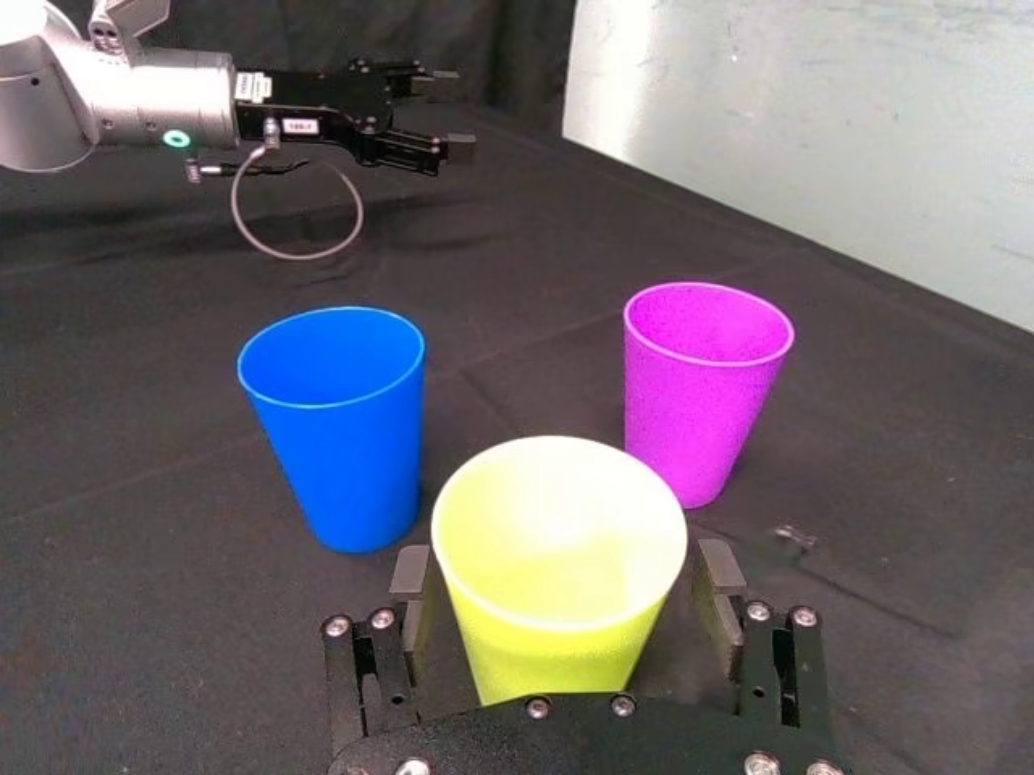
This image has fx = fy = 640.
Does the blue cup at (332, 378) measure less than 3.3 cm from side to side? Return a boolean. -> False
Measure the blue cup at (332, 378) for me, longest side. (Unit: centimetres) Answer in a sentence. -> Judging from the image, the blue cup at (332, 378) is about 9.3 cm long.
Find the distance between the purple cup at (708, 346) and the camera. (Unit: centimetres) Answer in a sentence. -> Along the camera's viewing axis, the purple cup at (708, 346) is 28.1 cm out.
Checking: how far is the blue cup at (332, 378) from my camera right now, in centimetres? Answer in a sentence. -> From the viewpoint of this photo, the blue cup at (332, 378) is 25.6 cm away.
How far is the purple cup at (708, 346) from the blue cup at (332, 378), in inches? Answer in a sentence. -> The 3D distance between the purple cup at (708, 346) and the blue cup at (332, 378) comes to 6.4 in.
